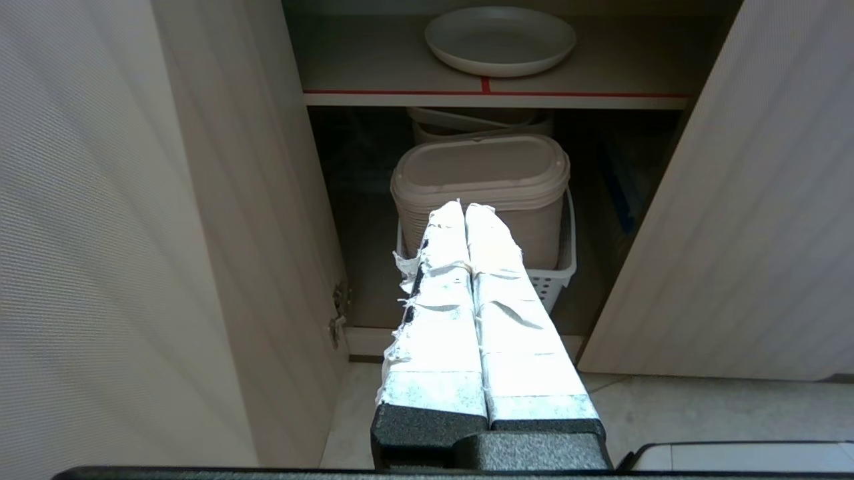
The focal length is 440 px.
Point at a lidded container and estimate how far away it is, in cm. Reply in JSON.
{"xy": [480, 180], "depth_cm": 56.4}
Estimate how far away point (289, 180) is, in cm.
48.4
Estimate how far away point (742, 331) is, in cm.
63.0
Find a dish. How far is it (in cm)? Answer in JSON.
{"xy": [500, 40], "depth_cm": 61.7}
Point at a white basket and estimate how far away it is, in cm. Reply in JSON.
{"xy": [557, 273], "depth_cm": 60.9}
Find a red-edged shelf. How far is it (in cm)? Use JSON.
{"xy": [373, 63], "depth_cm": 58.5}
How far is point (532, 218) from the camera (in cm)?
57.3
